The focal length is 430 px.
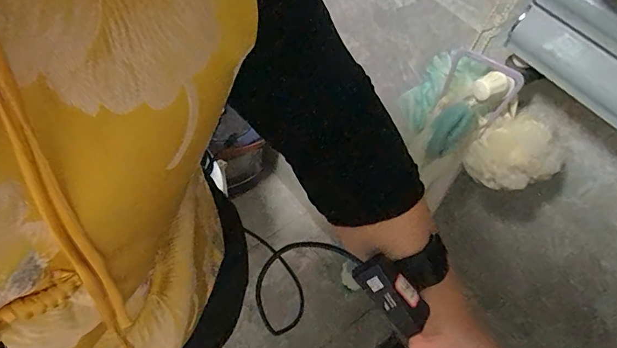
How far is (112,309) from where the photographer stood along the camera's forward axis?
0.227 meters

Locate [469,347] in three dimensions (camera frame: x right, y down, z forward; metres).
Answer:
(0.149, 0.161, 0.400)

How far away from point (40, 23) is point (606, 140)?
2.192 feet

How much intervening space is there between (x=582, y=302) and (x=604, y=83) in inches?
17.66

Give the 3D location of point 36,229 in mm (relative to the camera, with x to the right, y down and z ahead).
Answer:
(-120, 25, 181)

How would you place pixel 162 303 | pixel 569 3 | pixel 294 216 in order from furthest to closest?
pixel 294 216 > pixel 569 3 > pixel 162 303

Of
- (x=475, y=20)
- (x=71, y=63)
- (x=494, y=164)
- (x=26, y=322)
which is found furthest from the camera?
(x=475, y=20)

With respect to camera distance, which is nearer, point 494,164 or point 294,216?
point 494,164

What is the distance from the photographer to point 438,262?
1.302 feet

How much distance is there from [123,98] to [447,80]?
0.557 m

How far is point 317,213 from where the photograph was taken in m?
1.512

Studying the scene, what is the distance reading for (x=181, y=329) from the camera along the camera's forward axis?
31.9 centimetres

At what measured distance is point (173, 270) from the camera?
32.5 cm

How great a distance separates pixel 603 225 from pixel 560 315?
239 millimetres

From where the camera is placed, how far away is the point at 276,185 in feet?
5.177

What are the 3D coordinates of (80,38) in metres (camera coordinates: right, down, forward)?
(-0.090, -0.053, 0.166)

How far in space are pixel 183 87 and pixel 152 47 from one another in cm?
2.0

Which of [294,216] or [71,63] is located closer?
[71,63]

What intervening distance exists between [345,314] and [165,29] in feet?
4.118

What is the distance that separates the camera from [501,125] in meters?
0.622

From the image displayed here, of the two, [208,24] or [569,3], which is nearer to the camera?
[208,24]

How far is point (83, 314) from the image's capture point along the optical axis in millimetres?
217

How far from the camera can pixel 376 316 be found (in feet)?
4.249
